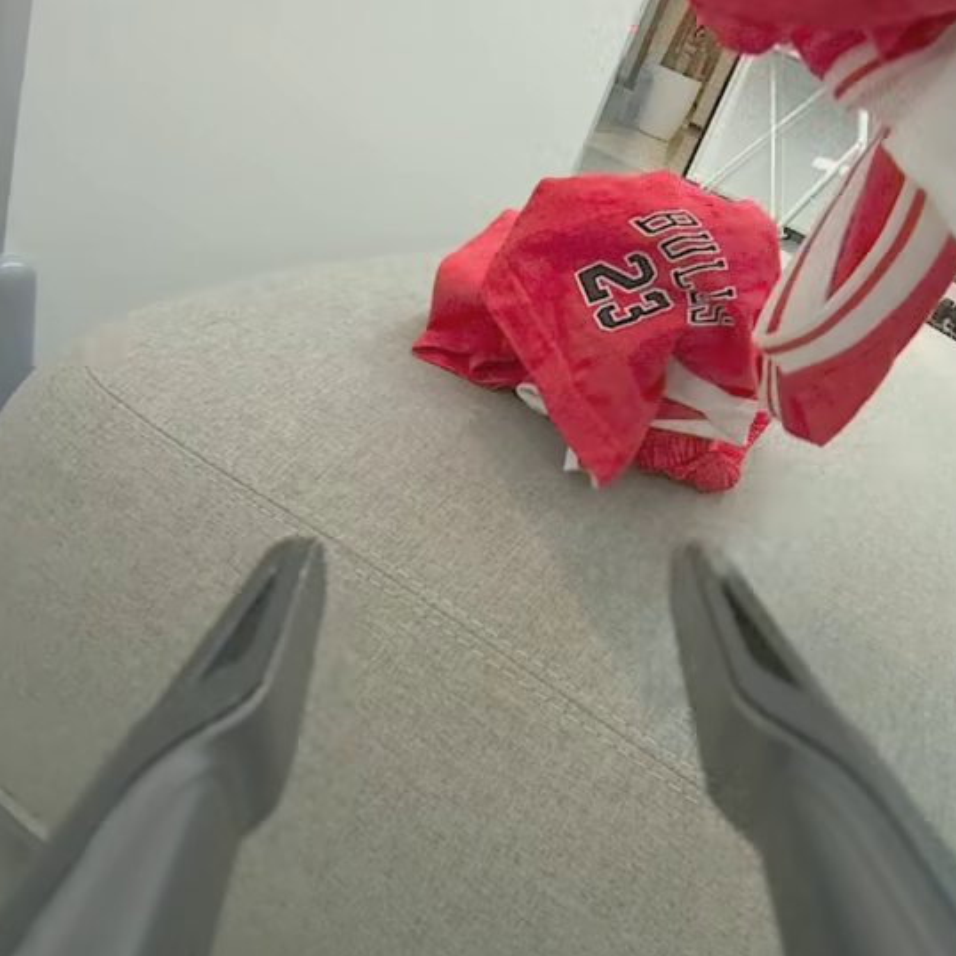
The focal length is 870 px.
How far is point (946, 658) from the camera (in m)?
0.353
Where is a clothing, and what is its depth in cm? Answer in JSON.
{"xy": [599, 295], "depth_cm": 34.6}
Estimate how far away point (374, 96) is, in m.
0.863
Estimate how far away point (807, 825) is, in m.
0.070
